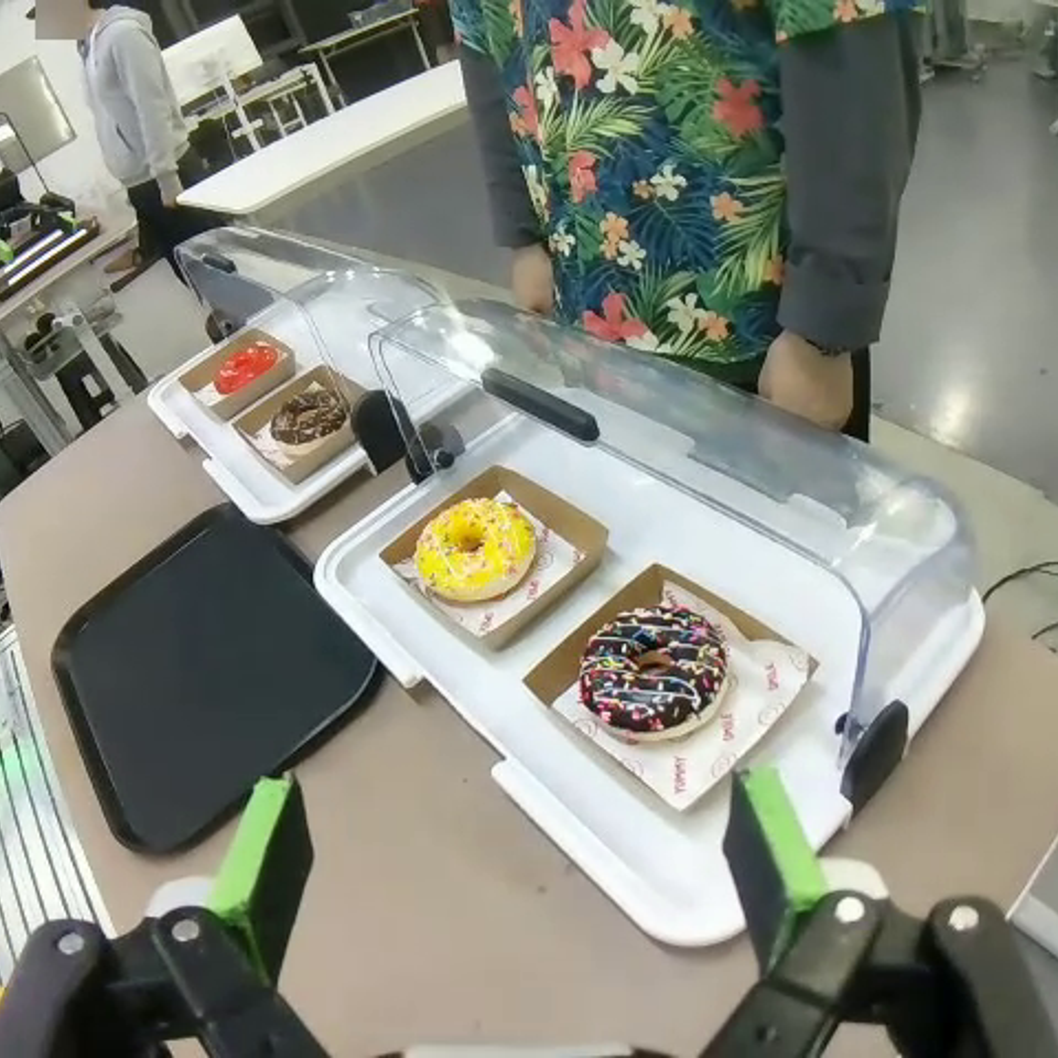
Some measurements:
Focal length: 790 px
The yellow donut located at (477, 545) — how wide is it in reality?
1) 0.095 m 2) 0.288 m 3) 0.165 m
1
What's the distance from my viewpoint to the yellow donut located at (477, 545)?
1) 0.974 m 2) 0.391 m 3) 0.617 m
3
Report the depth value at the white display tray located at (649, 854).
1) 0.876 m 2) 1.790 m 3) 0.429 m 4) 3.658 m
3
How far off is the yellow donut located at (477, 545) from the black tray located at (208, 666)?
1) 0.409 m 2) 0.258 m 3) 0.163 m
2
